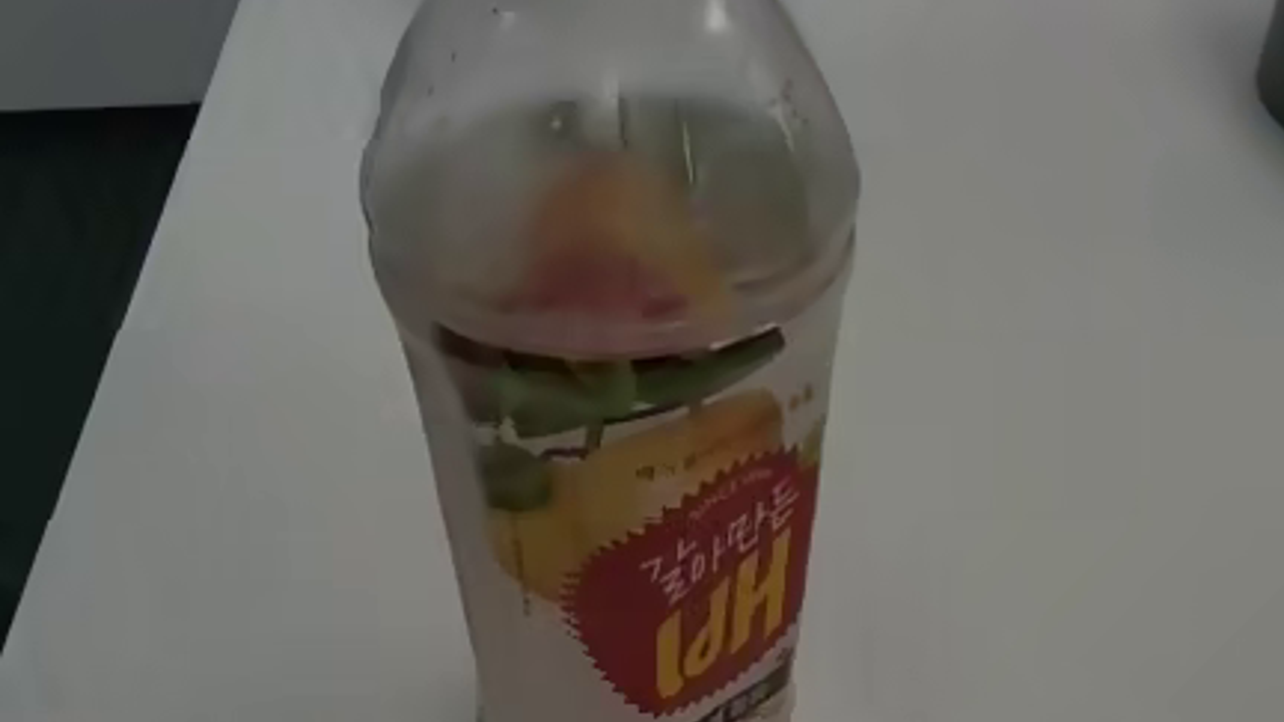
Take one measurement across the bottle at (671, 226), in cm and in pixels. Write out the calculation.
Real size ≈ 6.2 cm
Opposite edges: (363, 185), (849, 251)
Size in pixels = √((849 − 363)² + (251 − 185)²) = 490 px
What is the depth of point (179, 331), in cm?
35.6
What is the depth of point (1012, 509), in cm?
31.5
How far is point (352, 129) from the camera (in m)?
0.44
